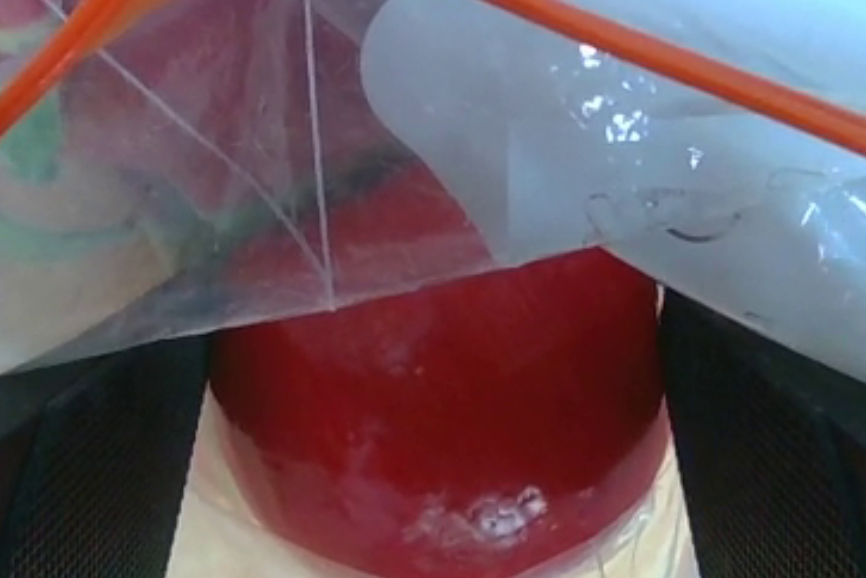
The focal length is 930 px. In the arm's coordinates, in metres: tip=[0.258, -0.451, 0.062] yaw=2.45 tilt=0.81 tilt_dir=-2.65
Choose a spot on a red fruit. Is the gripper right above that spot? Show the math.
Red fruit: pixel (452, 435)
Going straight down, the gripper lands at: (435, 297)
Error right in the image ≈ -0.010 m
Error up in the image ≈ -0.010 m
Image right, in the arm's axes = (cos(yaw), sin(yaw)) = (cos(2.45), sin(2.45)) = (-0.770, 0.638)
Image up, in the arm's axes = (-sin(yaw), cos(yaw)) = (-0.638, -0.770)
Move = error right × image right + error up × image up = -0.010 × (-0.770, 0.638) + (-0.010) × (-0.638, -0.770) = (0.014, 0.001) m
Goal = tip + move = (0.258, -0.451) + (0.014, 0.001) = (0.272, -0.450) m
Distance to move = √(0.014² + 0.001²) = 0.014 m
Lined up (within 0.02 m)? 0.014 < 0.02, so yes
